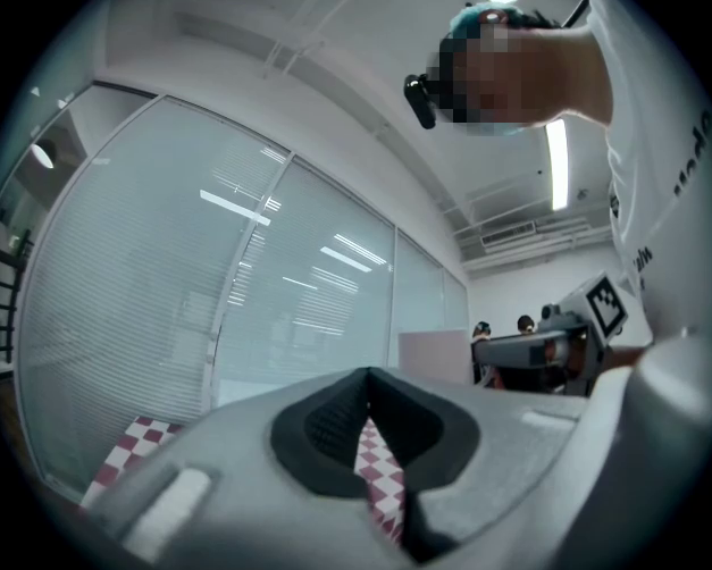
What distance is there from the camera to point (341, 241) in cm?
129.4

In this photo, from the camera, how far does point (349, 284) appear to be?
1.27 m

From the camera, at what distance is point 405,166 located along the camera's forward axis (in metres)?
2.30

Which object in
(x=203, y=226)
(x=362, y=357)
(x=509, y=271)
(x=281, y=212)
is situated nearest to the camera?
(x=203, y=226)

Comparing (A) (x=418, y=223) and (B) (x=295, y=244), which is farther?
(A) (x=418, y=223)

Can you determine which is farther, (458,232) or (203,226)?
(458,232)

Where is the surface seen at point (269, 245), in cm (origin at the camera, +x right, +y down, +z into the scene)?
(-50.7, -23.0, 93.1)

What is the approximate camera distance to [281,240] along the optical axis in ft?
3.23

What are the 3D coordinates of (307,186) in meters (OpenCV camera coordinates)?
(-0.372, -0.751, 1.175)

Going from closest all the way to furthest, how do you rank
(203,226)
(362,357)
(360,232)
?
(203,226)
(362,357)
(360,232)

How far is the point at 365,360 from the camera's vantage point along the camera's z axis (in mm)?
1221

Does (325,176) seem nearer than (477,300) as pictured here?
Yes

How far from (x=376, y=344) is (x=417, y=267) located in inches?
42.86

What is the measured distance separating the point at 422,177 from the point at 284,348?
3.02m

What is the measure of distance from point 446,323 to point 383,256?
147.3 cm

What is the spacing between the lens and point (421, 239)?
215.7cm

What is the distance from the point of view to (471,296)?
10.364ft

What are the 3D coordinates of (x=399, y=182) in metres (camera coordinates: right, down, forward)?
(0.580, -1.387, 2.067)

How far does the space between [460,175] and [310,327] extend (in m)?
2.93

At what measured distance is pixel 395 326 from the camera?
4.956 feet

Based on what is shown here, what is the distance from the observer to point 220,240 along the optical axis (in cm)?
74.6

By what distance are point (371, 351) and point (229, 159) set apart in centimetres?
168.5

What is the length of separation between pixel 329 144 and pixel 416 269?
161.3 cm
